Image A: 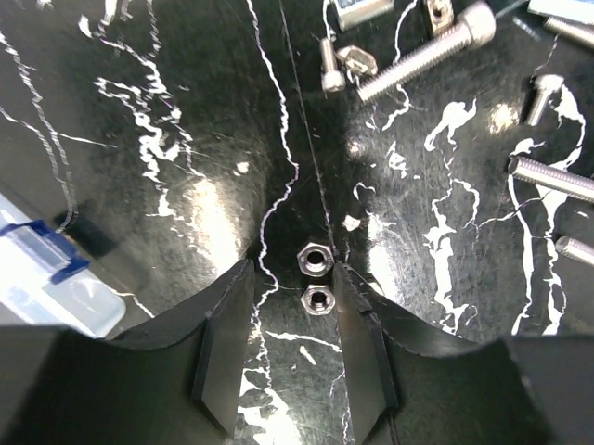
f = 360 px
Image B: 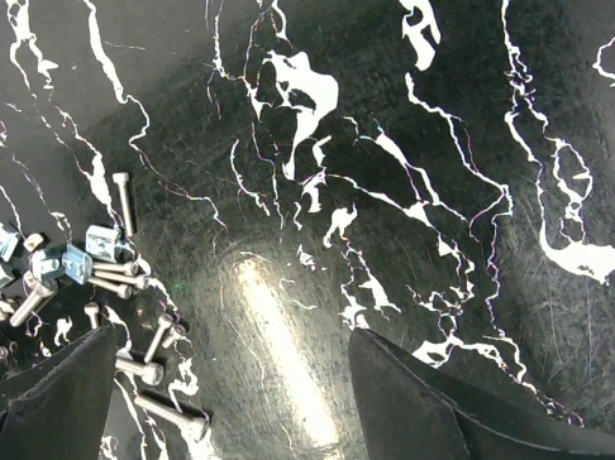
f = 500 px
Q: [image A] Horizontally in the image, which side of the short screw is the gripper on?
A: Left.
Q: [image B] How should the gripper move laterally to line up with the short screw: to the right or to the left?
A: Left.
